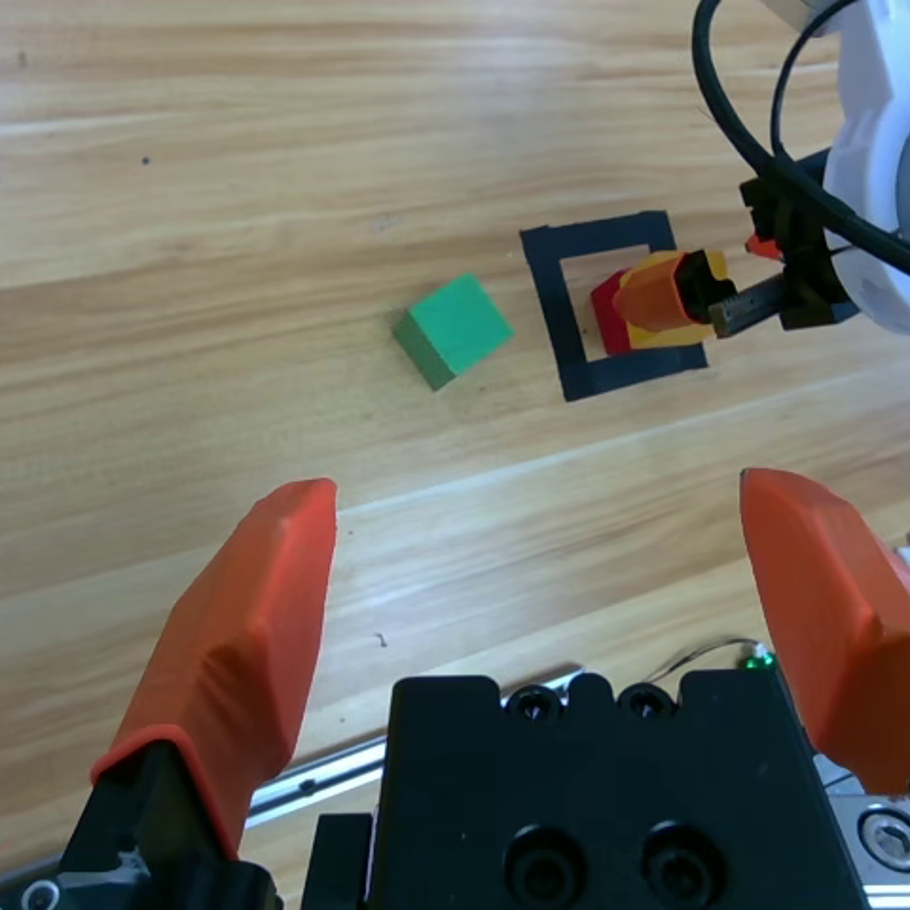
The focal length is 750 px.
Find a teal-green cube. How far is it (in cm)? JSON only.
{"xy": [450, 330], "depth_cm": 36.8}
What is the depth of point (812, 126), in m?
0.513
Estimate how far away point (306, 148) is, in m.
0.396
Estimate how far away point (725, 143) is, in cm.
48.7
